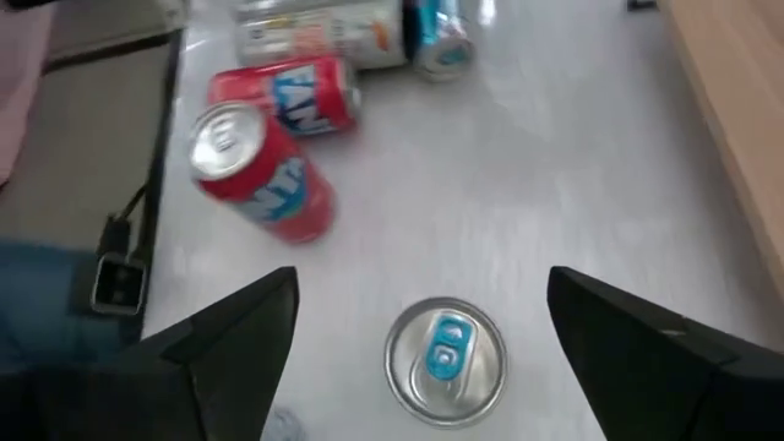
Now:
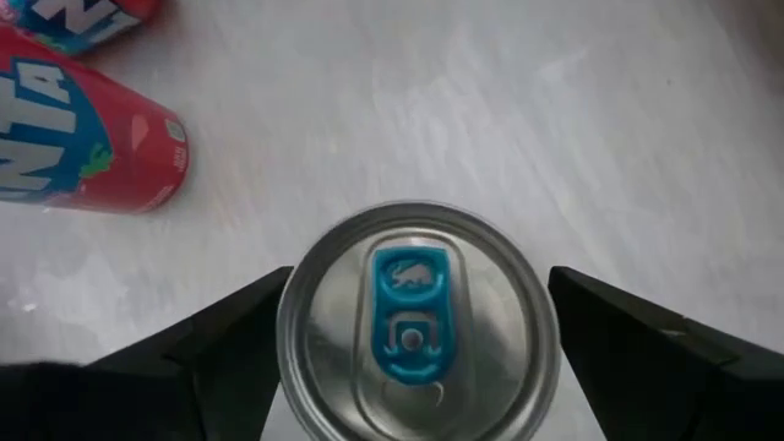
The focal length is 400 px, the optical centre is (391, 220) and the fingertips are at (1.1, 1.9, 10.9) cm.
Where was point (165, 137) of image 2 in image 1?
[327, 203]
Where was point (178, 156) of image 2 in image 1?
[327, 215]
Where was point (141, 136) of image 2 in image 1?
[316, 200]
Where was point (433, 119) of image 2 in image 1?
[496, 237]
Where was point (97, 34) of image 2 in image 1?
[310, 131]
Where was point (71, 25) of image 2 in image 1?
[301, 125]
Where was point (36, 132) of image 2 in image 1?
[280, 190]
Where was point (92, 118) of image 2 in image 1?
[303, 187]
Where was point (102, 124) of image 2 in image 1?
[305, 191]
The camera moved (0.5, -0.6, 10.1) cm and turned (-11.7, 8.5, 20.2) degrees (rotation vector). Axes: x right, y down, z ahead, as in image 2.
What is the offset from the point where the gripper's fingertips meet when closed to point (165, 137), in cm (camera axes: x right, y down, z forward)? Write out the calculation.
In image 1: (327, 203)
Lens distortion: small
Corrected for the turn = (327, 203) rotated by (11.7, -8.5, -20.2) degrees = (246, 155)
Parallax in x = 246 − 165 = 81 px
Pixels from centre = 246 − 391 = -145 px
Depth = (focal length × move right − pixels from centre × move ahead) ÷ parallax = (400 × 0.5 − (-145) × 10.1) ÷ 81 = (200 − (-1464.5)) ÷ 81 = 1664.5 ÷ 81 = 20.5 cm
Right of the camera = (x − centre x) × depth ÷ focal length = (165 − 391) × 20.5 ÷ 400 = -11.6 cm
Down from the camera = (y − centre y) × depth ÷ focal length = (137 − 220) × 20.5 ÷ 400 = -4.3 cm
From the fingertips = (right, down, depth) − fingertips = (-11.6, -4.3, 20.5) − (1.1, 1.9, 10.9) = (-12.7, -6.2, 9.6) cm
Would the fingertips close on that exact spot? no
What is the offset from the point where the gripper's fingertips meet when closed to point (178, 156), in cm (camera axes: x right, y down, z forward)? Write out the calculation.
In image 1: (327, 215)
Lens distortion: small
Corrected for the turn = (327, 215) rotated by (11.7, -8.5, -20.2) degrees = (251, 167)
Parallax in x = 251 − 178 = 73 px
Pixels from centre = 251 − 391 = -140 px
Depth = (focal length × move right − pixels from centre × move ahead) ÷ parallax = (400 × 0.5 − (-140) × 10.1) ÷ 73 = (200 − (-1414)) ÷ 73 = 1614 ÷ 73 = 22.1 cm
Right of the camera = (x − centre x) × depth ÷ focal length = (178 − 391) × 22.1 ÷ 400 = -11.8 cm
Down from the camera = (y − centre y) × depth ÷ focal length = (156 − 220) × 22.1 ÷ 400 = -3.5 cm
From the fingertips = (right, down, depth) − fingertips = (-11.8, -3.5, 22.1) − (1.1, 1.9, 10.9) = (-12.9, -5.4, 11.2) cm
Would the fingertips close on that exact spot? no
